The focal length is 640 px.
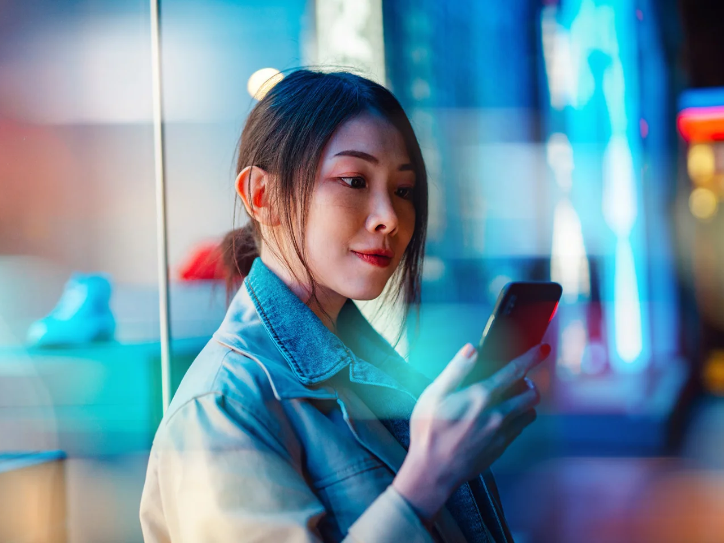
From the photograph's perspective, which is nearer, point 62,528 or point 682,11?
point 62,528

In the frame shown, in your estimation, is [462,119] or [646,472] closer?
[462,119]

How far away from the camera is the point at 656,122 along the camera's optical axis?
3825mm

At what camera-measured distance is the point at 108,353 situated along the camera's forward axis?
1.12 m

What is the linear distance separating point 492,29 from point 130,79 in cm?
198

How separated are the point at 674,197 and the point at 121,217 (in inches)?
131

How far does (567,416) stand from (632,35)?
242cm

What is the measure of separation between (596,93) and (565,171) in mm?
552

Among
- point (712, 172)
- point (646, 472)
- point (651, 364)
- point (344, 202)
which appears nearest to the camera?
point (344, 202)

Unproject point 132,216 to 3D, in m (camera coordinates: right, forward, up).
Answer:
(-0.38, 1.06, 0.09)

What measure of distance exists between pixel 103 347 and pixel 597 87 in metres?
2.66

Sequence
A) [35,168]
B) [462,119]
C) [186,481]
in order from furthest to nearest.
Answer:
[462,119] > [35,168] > [186,481]

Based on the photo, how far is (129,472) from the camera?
115 centimetres

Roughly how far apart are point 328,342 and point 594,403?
128 inches

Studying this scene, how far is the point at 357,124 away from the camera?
0.78 meters

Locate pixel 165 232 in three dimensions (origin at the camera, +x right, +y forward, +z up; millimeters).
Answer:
(-315, 1016, 62)

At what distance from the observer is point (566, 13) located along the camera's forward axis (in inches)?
119

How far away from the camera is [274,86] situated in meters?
0.85

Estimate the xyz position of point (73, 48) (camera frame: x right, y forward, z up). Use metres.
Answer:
(-0.46, 1.02, 0.36)

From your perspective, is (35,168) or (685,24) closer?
(35,168)

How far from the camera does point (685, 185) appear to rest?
4.61 meters

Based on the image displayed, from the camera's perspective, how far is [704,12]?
4.98m

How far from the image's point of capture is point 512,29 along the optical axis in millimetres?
2641
